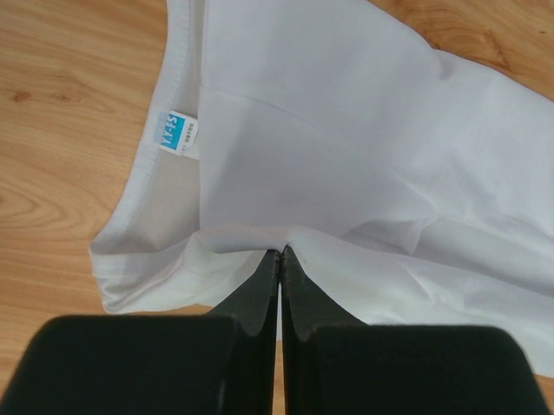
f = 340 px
From the camera's viewpoint, the farther of the surface at (299, 204) and the surface at (118, 72) is the surface at (299, 204).
Seen from the camera, the surface at (91, 203) lies at a depth of 217 millimeters.
The distance from the camera to the surface at (276, 164) is 222 millimeters.
In this image, the depth of the surface at (186, 29) is roughly 194 millimeters.
